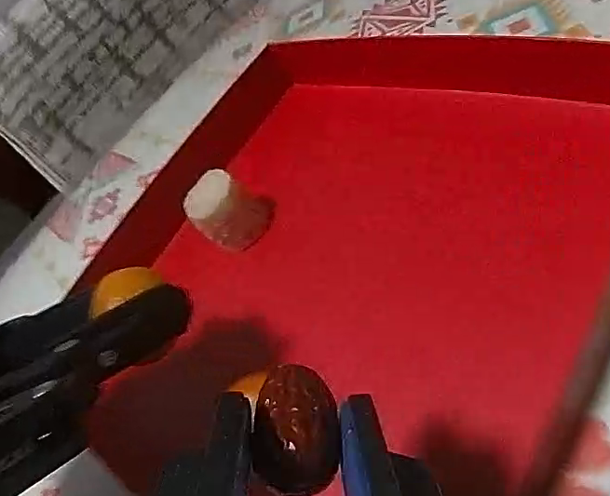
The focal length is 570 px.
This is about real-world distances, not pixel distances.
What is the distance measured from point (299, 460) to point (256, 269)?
0.159 m

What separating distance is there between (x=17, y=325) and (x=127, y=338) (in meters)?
0.063

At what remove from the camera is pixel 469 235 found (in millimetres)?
217

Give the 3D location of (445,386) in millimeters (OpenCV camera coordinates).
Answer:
(47, 46, 184)

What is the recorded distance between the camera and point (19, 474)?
114mm

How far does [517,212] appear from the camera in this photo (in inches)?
8.34

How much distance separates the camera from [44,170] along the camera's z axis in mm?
609

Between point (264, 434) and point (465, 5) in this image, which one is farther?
point (465, 5)

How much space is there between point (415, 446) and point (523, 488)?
0.055 meters

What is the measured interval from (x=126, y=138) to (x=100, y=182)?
4.8 cm

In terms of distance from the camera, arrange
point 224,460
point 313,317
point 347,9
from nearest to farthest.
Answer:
point 224,460 < point 313,317 < point 347,9

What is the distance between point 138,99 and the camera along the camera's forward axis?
651mm

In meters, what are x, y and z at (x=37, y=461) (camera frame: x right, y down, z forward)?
(-0.063, 0.050, 0.118)

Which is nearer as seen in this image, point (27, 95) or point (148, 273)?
point (148, 273)

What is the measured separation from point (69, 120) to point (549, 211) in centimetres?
56.1

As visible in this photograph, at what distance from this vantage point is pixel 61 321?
19.9 centimetres

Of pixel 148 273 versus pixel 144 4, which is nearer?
pixel 148 273

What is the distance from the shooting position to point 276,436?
0.113 meters

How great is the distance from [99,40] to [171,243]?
418 millimetres

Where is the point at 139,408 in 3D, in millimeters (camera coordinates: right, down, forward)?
(-76, 73, 246)

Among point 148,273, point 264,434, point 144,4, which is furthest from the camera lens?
point 144,4

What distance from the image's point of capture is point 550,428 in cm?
13.0

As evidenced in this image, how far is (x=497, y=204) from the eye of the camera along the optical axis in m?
0.219
